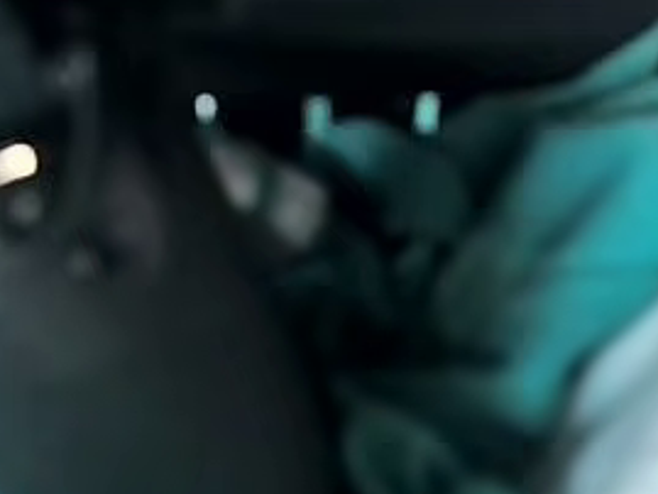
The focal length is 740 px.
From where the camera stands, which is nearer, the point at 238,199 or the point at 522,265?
the point at 238,199

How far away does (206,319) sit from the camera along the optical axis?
7.4cm

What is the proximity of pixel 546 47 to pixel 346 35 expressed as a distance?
20 mm

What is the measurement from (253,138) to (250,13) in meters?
0.039

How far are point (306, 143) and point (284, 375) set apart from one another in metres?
0.038

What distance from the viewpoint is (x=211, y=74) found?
7.1 cm

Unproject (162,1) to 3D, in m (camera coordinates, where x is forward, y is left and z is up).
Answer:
(0.064, 0.014, 0.021)

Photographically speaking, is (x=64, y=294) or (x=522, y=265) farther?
(x=522, y=265)

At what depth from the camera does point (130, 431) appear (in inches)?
2.93

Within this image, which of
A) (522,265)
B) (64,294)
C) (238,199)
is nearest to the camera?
(64,294)

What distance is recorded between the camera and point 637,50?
10.8 centimetres

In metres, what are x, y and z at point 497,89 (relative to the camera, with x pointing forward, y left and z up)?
(0.083, -0.019, 0.018)

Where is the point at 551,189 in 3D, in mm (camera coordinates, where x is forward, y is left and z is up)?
(117, -36, 9)

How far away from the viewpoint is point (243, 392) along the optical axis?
0.081 metres

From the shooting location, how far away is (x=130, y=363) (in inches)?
2.76

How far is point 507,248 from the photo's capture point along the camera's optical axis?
11.9 cm

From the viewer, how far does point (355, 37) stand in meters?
0.066

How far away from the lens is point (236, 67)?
0.071 meters

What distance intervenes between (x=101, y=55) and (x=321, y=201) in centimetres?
4.6

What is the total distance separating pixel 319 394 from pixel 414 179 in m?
0.039

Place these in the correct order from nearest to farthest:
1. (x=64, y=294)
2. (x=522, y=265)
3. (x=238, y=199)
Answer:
(x=64, y=294) → (x=238, y=199) → (x=522, y=265)

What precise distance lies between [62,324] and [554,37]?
5.1 cm
